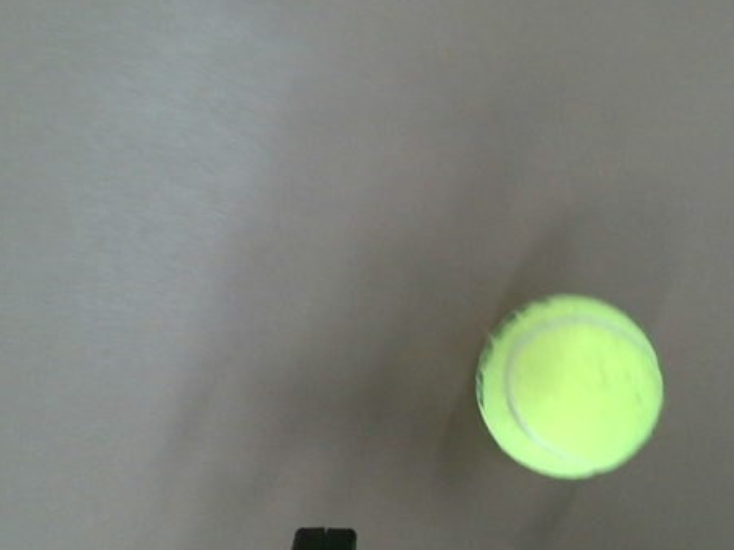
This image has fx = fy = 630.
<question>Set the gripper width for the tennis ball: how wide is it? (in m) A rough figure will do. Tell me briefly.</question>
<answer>Best guess: 0.06 m.</answer>
